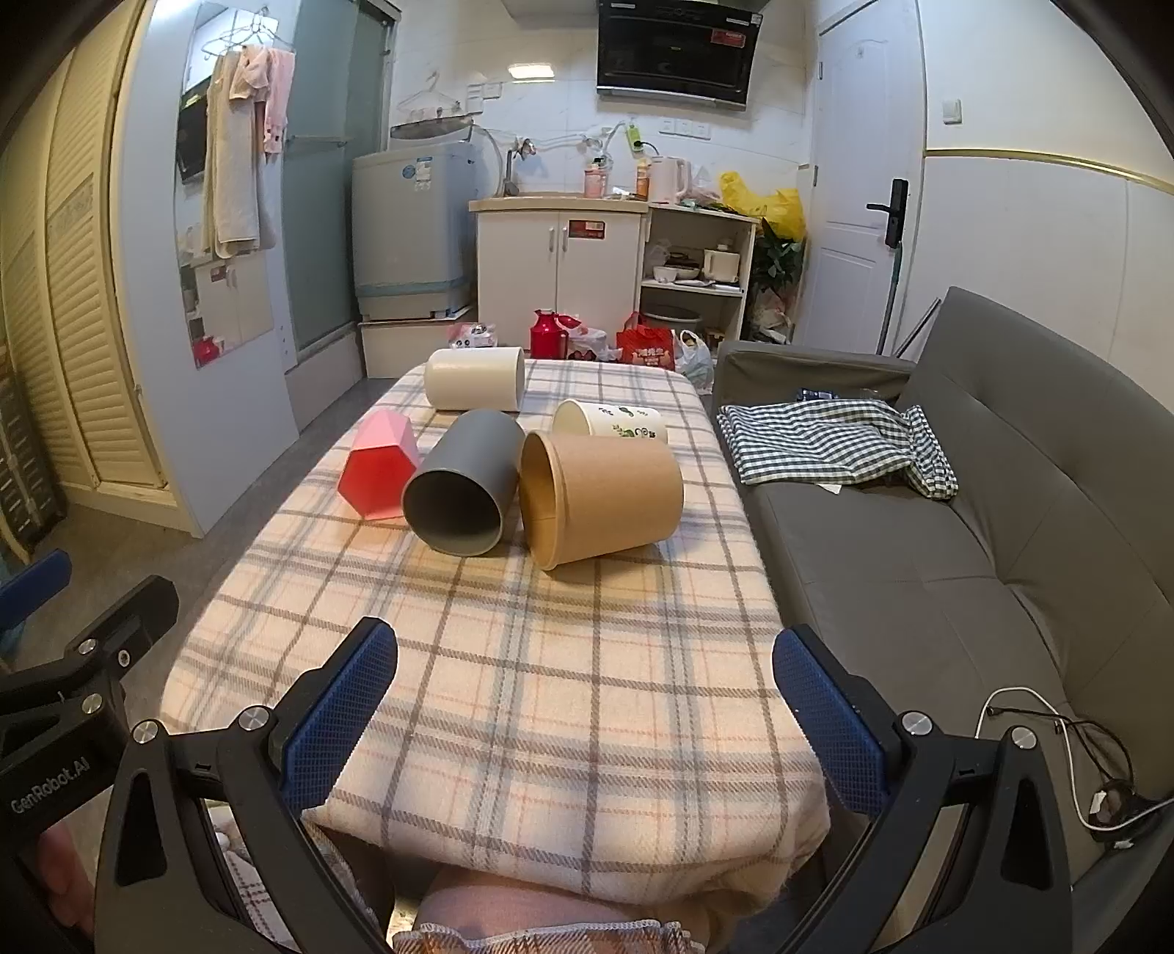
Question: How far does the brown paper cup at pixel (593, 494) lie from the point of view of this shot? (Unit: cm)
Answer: 25.8cm.

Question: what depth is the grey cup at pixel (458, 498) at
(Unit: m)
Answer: 0.335m.

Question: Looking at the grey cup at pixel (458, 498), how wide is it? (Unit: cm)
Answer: 6.4cm.

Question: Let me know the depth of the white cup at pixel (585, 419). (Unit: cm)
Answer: 34.0cm.

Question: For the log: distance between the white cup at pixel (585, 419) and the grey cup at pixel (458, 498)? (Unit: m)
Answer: 0.113m.

